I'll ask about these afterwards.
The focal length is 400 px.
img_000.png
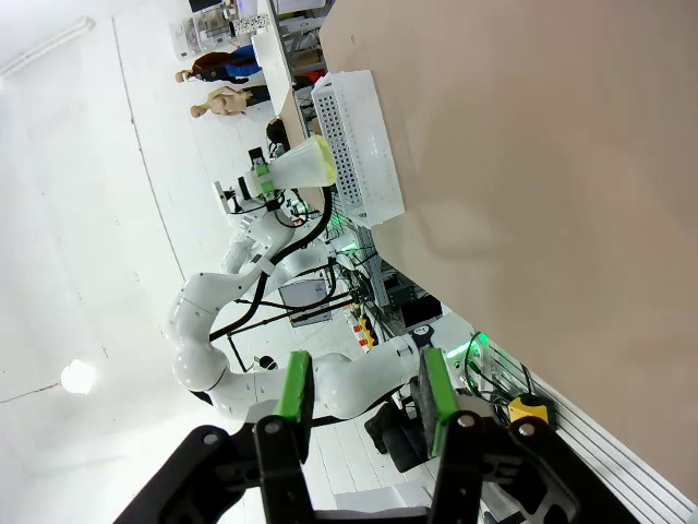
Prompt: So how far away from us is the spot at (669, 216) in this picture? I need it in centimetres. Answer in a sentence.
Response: The spot at (669, 216) is at a depth of 20.2 cm.

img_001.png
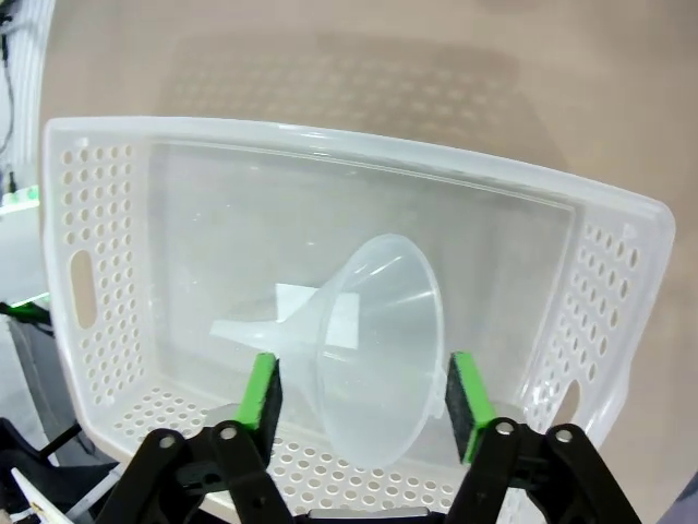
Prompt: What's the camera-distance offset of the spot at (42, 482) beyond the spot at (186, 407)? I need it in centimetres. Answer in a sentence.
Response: The spot at (42, 482) sits deeper in the scene than the spot at (186, 407), by 92.7 cm.

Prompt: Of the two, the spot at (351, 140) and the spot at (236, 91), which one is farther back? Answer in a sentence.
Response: Comparing how far the spot at (351, 140) and the spot at (236, 91) are from the camera, the farther is the spot at (236, 91).

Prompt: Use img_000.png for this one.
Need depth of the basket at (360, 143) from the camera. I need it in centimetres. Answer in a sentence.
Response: The basket at (360, 143) has a depth from the camera of 66.3 cm.

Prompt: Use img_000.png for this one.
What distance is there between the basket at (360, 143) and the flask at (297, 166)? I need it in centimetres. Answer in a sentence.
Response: Between the basket at (360, 143) and the flask at (297, 166), the distance is 13.9 cm.

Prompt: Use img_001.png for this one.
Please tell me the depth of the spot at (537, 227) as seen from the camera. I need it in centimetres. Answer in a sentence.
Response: The range from the camera to the spot at (537, 227) is 18.2 cm.

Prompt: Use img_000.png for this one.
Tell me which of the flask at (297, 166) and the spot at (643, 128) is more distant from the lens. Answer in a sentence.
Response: Between the flask at (297, 166) and the spot at (643, 128), the one lying at greater depth is the flask at (297, 166).

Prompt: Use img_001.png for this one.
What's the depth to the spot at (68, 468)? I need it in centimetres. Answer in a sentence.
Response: Measured from the camera, the spot at (68, 468) is 135.5 cm away.

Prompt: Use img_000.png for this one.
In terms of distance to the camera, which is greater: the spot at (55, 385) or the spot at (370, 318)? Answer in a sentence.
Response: Comparing the spot at (55, 385) with the spot at (370, 318), the object at greater depth is the spot at (55, 385).

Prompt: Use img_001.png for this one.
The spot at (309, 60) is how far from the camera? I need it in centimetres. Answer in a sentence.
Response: The spot at (309, 60) has a depth from the camera of 18.8 cm.

